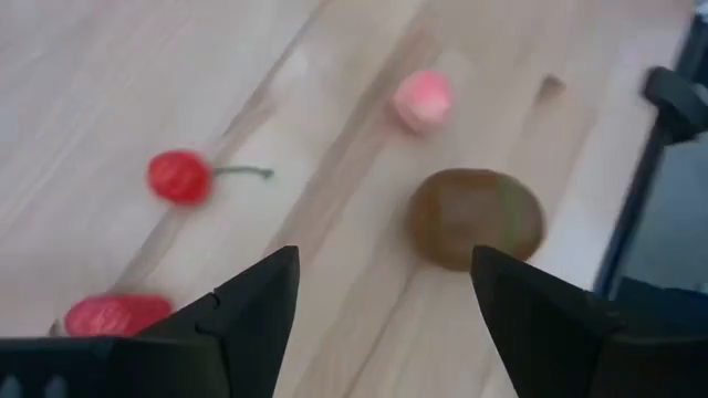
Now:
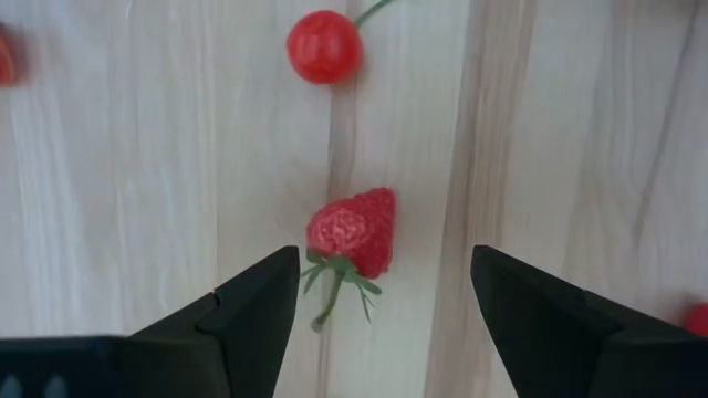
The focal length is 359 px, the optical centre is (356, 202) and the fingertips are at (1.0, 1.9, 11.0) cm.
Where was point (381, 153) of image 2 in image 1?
[186, 264]
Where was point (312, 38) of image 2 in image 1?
[173, 166]
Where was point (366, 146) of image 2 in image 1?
[175, 257]
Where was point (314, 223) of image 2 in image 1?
[83, 306]
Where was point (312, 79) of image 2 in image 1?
[157, 192]
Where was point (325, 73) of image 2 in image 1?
[169, 194]
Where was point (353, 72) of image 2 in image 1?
[194, 202]
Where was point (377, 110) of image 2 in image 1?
[199, 235]
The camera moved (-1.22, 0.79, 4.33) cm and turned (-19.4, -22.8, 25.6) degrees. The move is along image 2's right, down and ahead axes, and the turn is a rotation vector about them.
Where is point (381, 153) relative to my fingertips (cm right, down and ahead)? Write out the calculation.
Same point in image 1: (186, 264)
Lens distortion: small
With the camera's turn undone = (186, 264) rotated by (19.4, 22.8, -25.6) degrees = (351, 174)
Shift in x = 351 - 381 = -30 px
Pixels from centre = 351 - 356 = -5 px
Depth = (focal length · move right - pixels from centre · move ahead) / shift = (359 · (-1.22) - (-5) · 4.33) / (-30) = (-437.98 - (-21.65)) / (-30) = -416.33 / (-30) = 13.9 cm
Right of the camera = (x - centre x) · depth / focal length = (381 - 356) · 13.9 / 359 = 1.0 cm
Down from the camera = (y - centre y) · depth / focal length = (153 - 202) · 13.9 / 359 = -1.9 cm
Offset = (right, down, depth) - fingertips = (1.0, -1.9, 13.9) - (1.0, 1.9, 11.0) = (0.0, -3.8, 2.9) cm
Would closing now pinch that exact spot? no
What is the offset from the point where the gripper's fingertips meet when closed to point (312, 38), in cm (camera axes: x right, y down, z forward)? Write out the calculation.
Same point in image 1: (173, 166)
Lens distortion: small
With the camera's turn undone = (173, 166) rotated by (19.4, 22.8, -25.6) degrees = (297, 99)
Shift in y = 99 - 38 = 61 px
Pixels from centre = 99 - 202 = -103 px
Depth = (focal length · move down - pixels from centre · move ahead) / shift = (359 · 0.79 - (-103) · 4.33) / 61 = (283.61 - (-445.99)) / 61 = 729.6 / 61 = 12.0 cm
Right of the camera = (x - centre x) · depth / focal length = (312 - 356) · 12.0 / 359 = -1.5 cm
Down from the camera = (y - centre y) · depth / focal length = (38 - 202) · 12.0 / 359 = -5.5 cm
Offset = (right, down, depth) - fingertips = (-1.5, -5.5, 12.0) - (1.0, 1.9, 11.0) = (-2.5, -7.4, 1.0) cm
Would closing now pinch that exact spot? no
